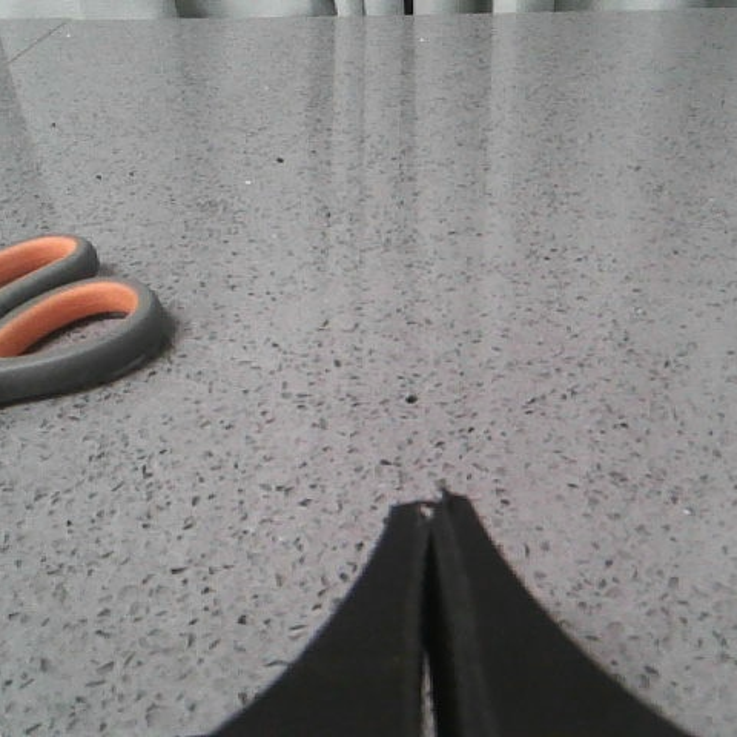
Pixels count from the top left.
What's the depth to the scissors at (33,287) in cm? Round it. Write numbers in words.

twenty-four centimetres

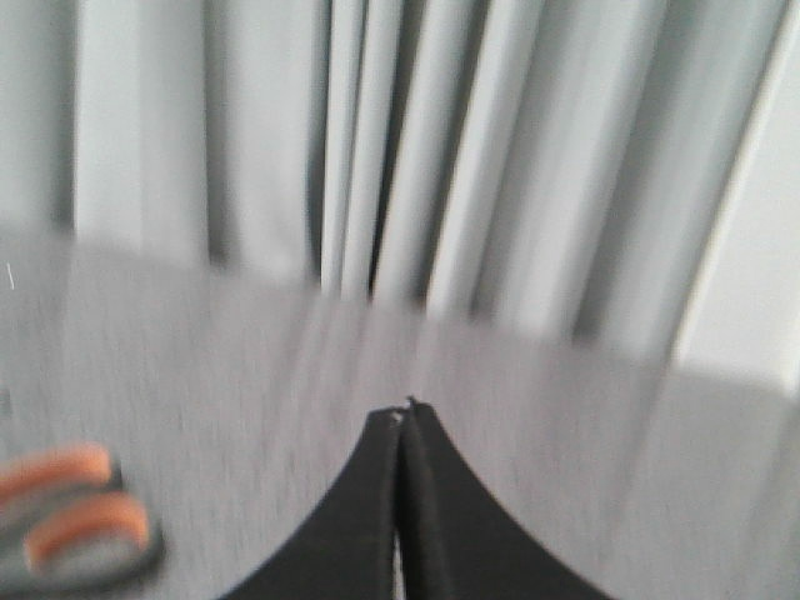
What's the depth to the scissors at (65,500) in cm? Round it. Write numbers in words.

twenty-six centimetres

